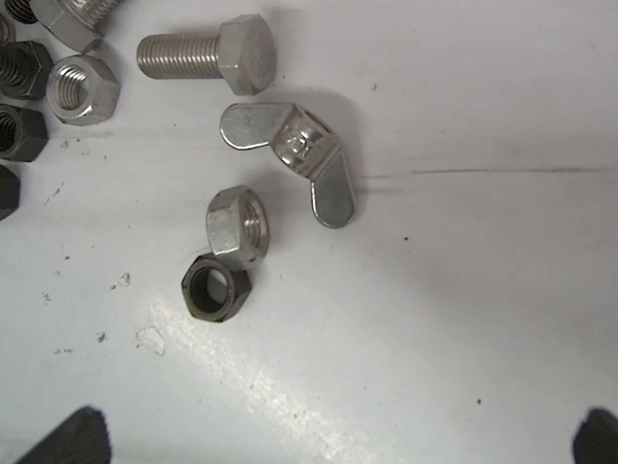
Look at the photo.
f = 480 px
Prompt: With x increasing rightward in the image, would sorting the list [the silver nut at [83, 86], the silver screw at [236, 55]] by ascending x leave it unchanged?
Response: Yes

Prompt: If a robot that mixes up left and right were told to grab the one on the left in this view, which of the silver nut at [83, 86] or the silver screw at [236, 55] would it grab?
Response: The silver screw

